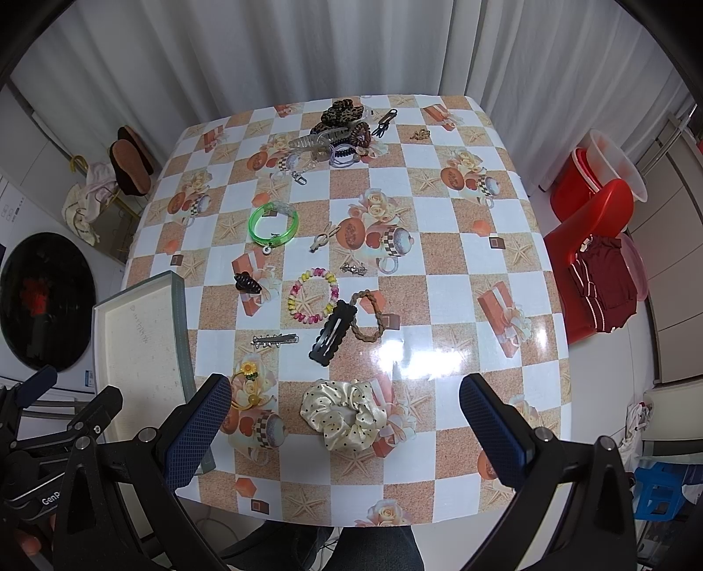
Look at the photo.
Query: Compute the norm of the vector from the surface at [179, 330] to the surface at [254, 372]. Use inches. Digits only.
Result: 5.0
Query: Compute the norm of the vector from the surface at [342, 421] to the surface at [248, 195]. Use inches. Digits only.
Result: 14.8
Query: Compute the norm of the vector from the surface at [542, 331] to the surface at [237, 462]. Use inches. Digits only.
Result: 17.8
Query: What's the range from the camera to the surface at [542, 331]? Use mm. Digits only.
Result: 303
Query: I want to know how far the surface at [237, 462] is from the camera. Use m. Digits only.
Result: 0.290
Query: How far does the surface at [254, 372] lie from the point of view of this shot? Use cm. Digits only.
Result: 32.1
